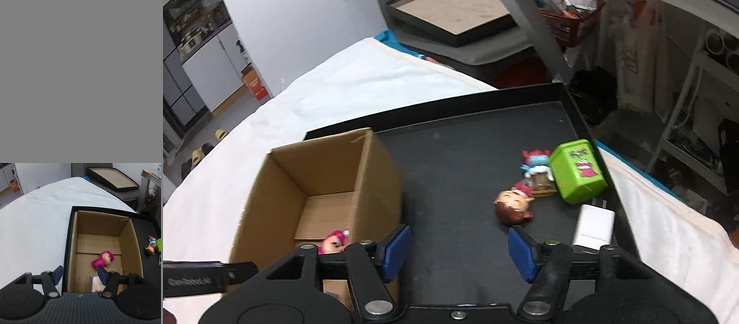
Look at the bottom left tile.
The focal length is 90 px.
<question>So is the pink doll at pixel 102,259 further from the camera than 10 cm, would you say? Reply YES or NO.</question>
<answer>YES</answer>
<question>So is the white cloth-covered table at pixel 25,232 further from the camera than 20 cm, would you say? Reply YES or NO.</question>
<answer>YES</answer>
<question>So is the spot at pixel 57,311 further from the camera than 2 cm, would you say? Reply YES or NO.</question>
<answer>YES</answer>
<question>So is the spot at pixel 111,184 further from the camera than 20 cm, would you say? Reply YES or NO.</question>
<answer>YES</answer>
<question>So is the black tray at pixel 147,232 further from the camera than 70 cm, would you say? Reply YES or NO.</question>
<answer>NO</answer>
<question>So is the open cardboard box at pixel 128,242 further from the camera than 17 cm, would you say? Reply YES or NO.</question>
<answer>YES</answer>
